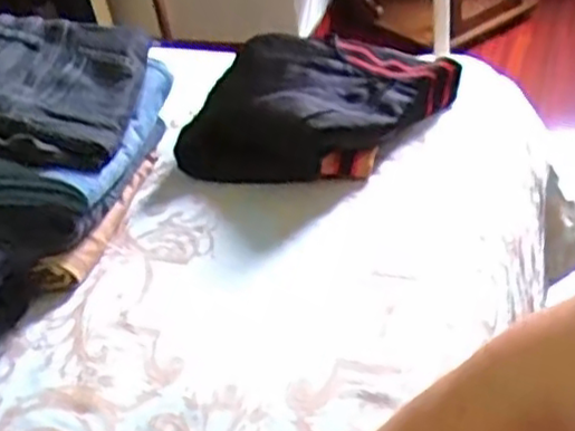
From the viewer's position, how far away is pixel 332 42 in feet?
3.11

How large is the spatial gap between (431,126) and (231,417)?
1.522 feet

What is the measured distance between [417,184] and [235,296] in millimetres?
259

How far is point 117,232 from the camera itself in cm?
81.5

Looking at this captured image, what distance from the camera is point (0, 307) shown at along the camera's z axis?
2.369ft

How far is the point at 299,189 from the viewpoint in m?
0.83

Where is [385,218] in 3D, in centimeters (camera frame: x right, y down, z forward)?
(10.3, 0.3, 77.9)

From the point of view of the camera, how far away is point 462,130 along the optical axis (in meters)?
0.90

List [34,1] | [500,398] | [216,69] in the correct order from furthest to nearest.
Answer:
[34,1] → [216,69] → [500,398]

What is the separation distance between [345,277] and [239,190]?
0.641 ft

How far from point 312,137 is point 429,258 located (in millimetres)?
185

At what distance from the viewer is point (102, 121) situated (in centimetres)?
77.8

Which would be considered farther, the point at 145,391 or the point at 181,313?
the point at 181,313

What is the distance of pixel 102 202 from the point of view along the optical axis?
767 millimetres

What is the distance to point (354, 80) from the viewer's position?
2.958 ft

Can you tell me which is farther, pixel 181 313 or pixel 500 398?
pixel 181 313

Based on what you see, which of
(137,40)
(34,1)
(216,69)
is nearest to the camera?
(137,40)

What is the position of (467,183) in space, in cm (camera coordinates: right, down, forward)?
(20.4, -3.6, 83.8)

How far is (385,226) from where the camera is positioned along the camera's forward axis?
30.21 inches

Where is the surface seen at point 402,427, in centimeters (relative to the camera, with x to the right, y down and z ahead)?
(6.2, 11.5, 40.2)

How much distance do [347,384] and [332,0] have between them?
2.15 metres

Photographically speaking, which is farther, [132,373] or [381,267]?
[381,267]

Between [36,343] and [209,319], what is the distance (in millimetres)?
161
